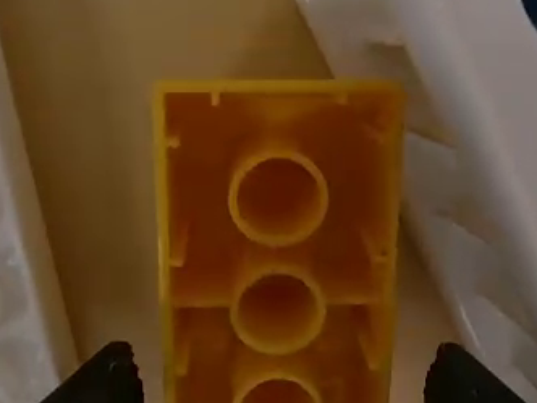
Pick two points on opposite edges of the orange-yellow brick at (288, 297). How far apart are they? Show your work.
Actual size ≈ 3.1 cm
Opposite edges: (160, 297), (393, 297)
Size in pixels = 393 - 160 = 233 px
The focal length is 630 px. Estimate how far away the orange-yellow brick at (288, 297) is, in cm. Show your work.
Distance from the camera = focal length · actual size / size in pixels = 630 · 3.1 / 233 = 8.4 cm
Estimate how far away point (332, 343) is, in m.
0.090
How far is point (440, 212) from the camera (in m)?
0.100
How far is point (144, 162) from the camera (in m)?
0.105
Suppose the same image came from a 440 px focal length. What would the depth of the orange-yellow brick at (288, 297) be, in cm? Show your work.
Distance from the camera = focal length · actual size / size in pixels = 440 · 3.1 / 233 = 5.9 cm
